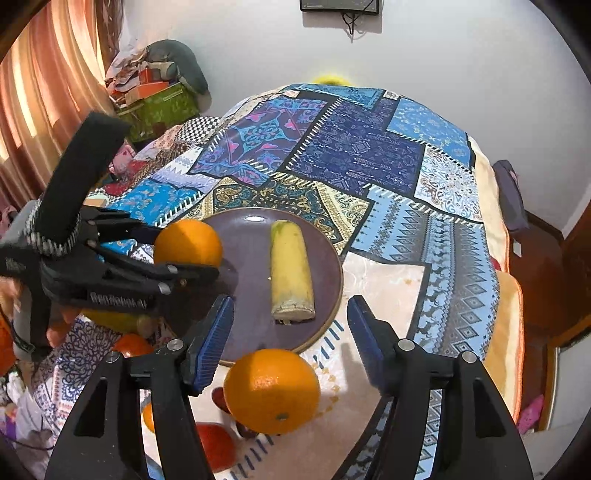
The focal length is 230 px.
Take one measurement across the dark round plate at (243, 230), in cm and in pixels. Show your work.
Real span: about 13.3 cm
Edge pixels: (213, 289), (342, 274)
Span in pixels = sqrt((342 - 213)^2 + (289 - 274)^2) = 130 px
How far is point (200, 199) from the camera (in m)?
0.344
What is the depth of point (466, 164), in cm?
33.2
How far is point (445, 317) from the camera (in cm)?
16.1
